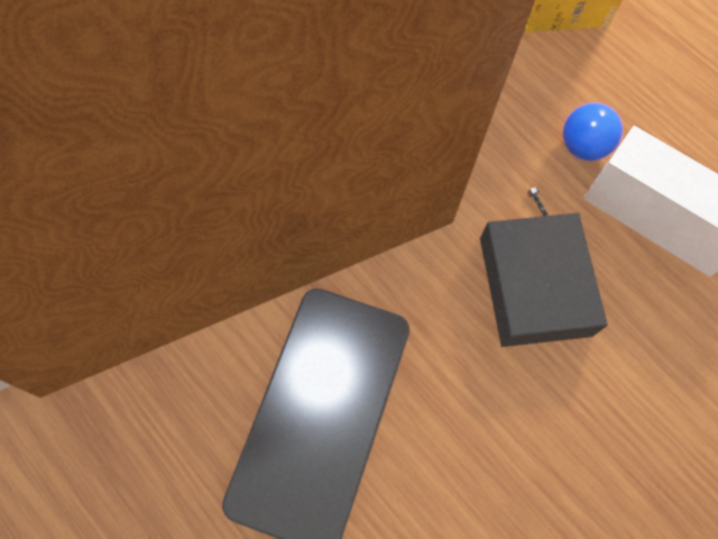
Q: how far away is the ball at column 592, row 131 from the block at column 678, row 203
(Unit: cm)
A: Approx. 7.5 centimetres.
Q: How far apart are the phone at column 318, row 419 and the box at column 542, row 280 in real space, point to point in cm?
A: Approx. 16.5 centimetres.
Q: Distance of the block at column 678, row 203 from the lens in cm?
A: Approx. 43.6 centimetres.
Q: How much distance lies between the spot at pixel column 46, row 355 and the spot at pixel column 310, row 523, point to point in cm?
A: Approx. 17.7 centimetres.
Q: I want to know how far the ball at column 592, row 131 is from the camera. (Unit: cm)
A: Approx. 47.0 centimetres.
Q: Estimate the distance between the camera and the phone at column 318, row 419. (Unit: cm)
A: Approx. 42.5 centimetres.
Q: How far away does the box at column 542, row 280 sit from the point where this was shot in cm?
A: Approx. 43.9 centimetres.
